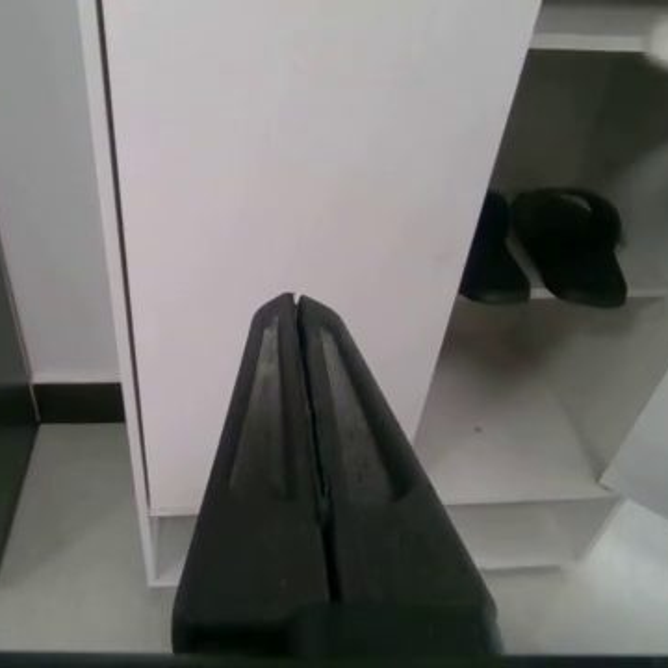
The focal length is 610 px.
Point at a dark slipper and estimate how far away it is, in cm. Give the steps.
Position in the image: (568, 231)
Edge pixels: (527, 253), (614, 245)
Size in pixels = √((614 − 527)² + (253 − 245)²) = 87 px
Actual size ≈ 8.5 cm
Depth = focal length × actual size / size in pixels = 610 × 8.5 / 87 = 59.6 cm
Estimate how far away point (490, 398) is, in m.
0.765
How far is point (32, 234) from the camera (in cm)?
75.9
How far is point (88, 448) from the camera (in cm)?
88.4
